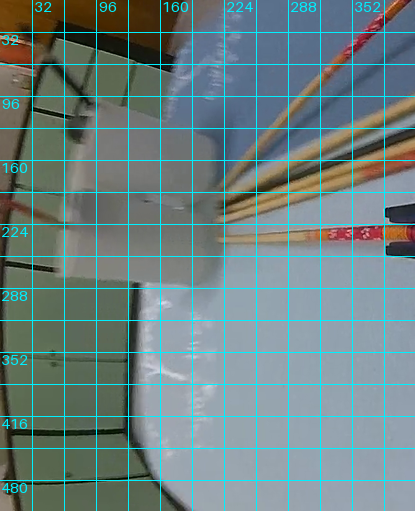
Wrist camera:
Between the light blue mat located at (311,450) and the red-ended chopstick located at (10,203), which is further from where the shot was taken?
The red-ended chopstick
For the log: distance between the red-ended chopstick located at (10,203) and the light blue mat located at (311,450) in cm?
About 25.4 cm
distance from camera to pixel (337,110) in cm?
About 21.5 cm
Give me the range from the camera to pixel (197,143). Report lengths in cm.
About 34.7 cm
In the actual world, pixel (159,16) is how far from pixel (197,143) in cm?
About 255.6 cm
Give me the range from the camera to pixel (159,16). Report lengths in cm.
About 232.7 cm
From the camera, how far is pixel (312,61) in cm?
About 24.2 cm
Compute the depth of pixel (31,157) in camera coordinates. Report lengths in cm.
About 167.6 cm
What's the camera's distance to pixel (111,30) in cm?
About 220.4 cm
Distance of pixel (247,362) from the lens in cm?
About 27.2 cm
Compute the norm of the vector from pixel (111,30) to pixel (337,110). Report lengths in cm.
About 255.1 cm
